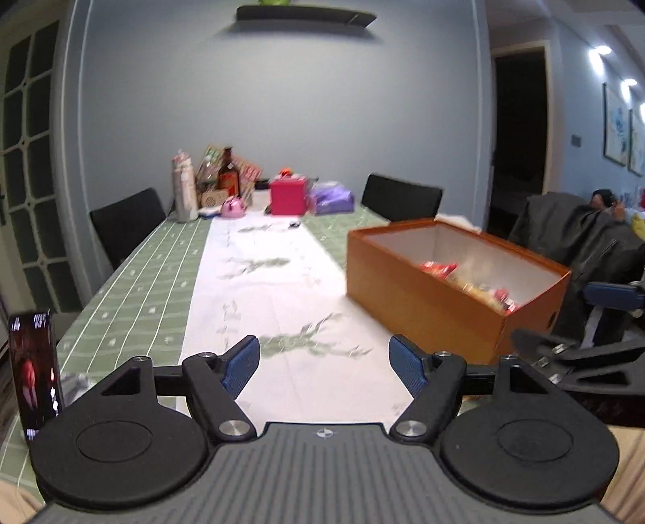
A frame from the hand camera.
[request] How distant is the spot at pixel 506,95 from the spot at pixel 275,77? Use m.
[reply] 2.308
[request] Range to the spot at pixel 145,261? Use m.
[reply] 0.648
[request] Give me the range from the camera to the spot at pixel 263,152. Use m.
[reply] 1.187
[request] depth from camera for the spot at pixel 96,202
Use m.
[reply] 1.061
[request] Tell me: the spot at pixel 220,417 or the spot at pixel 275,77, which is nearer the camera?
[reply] spot at pixel 220,417
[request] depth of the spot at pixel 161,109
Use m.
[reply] 0.998
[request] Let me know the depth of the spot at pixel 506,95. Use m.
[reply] 2.073
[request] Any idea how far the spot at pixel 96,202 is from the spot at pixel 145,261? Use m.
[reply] 0.785
